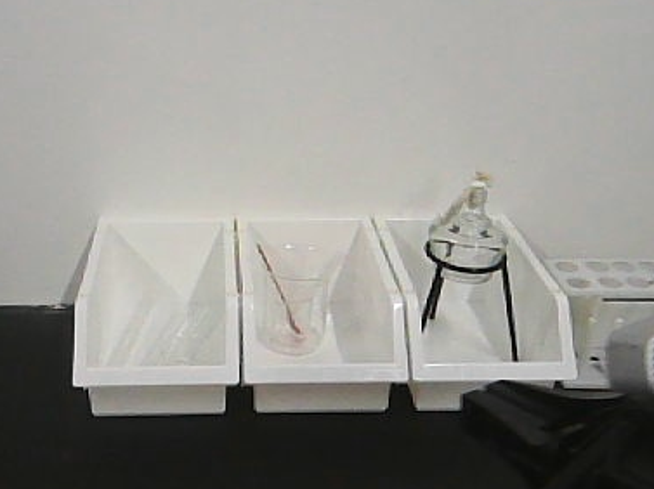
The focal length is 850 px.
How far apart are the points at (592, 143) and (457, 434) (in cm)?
62.6
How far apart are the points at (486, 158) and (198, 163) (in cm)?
32.1
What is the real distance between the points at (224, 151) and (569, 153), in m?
0.39
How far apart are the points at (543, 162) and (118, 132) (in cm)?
47.8
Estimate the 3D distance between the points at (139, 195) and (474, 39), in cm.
40.0
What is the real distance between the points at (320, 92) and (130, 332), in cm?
33.8
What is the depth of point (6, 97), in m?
0.91
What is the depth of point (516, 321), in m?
0.91
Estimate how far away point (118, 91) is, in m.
0.91
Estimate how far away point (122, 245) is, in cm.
97.4
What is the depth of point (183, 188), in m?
0.96
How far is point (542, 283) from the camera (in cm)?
86.2
